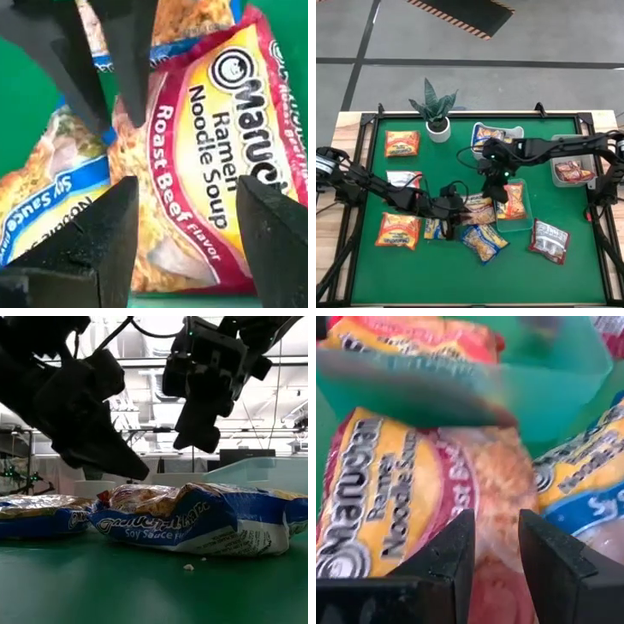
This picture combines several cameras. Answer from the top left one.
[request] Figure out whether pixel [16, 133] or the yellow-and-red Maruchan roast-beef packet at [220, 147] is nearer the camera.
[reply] The yellow-and-red Maruchan roast-beef packet at [220, 147]
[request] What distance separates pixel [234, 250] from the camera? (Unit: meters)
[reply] About 0.18 meters
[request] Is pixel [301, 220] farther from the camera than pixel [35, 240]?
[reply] No
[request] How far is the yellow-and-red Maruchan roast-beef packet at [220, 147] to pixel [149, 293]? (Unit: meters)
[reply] About 0.09 meters
